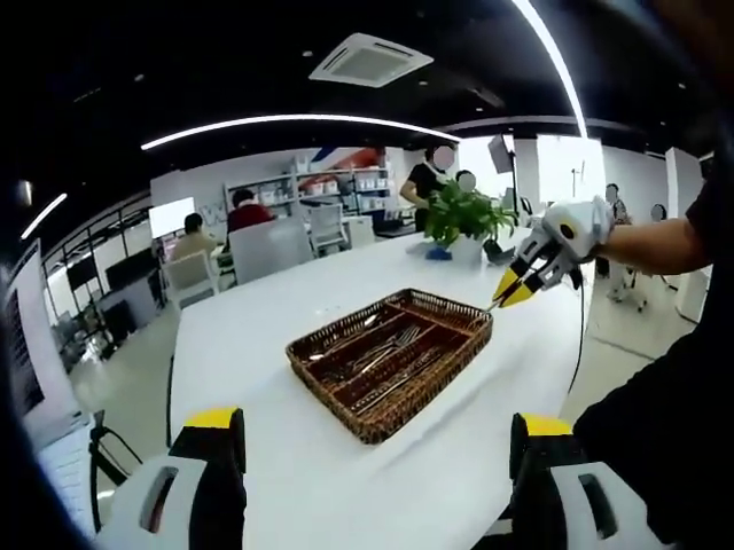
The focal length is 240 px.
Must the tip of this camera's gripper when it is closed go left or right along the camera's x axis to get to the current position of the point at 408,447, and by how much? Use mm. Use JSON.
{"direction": "right", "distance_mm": 40}

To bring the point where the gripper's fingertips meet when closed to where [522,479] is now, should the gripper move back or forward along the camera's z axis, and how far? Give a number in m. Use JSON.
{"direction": "back", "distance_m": 0.067}

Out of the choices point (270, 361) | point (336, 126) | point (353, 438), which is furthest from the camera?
point (336, 126)

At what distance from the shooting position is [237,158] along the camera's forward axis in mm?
3572

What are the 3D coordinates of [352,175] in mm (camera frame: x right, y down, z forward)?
(-451, -1921, 3510)

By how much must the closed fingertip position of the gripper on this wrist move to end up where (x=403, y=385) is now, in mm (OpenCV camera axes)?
(39, 98, 258)

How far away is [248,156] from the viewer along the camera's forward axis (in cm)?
366.2

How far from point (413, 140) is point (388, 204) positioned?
1.899 meters

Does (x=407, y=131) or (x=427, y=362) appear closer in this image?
(x=427, y=362)

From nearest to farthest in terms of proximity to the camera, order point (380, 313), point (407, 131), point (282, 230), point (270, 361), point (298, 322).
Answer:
point (270, 361), point (380, 313), point (298, 322), point (282, 230), point (407, 131)

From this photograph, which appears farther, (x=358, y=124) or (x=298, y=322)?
(x=358, y=124)

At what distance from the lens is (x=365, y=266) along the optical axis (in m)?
1.043

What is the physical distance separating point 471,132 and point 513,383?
542.8cm

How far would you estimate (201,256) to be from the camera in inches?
63.50

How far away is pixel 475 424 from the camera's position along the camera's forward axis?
0.955 ft

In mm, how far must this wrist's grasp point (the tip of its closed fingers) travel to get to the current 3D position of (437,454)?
217

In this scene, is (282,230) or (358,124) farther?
(358,124)

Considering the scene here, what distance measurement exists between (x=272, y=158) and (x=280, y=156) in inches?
6.76

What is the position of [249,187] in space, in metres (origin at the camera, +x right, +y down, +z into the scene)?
(-2.568, -2.129, 3.880)

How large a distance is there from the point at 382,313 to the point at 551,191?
4.714 meters

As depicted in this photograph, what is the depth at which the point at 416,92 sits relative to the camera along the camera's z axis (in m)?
2.663

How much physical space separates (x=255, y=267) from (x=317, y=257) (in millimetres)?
1855

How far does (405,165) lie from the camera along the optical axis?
5.282 metres

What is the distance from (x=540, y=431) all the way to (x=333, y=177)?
525.8 cm

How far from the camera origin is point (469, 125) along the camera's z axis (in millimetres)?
3674

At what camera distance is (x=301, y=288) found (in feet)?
2.901

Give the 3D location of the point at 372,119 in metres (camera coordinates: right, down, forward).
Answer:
(-0.159, -3.183, 3.519)
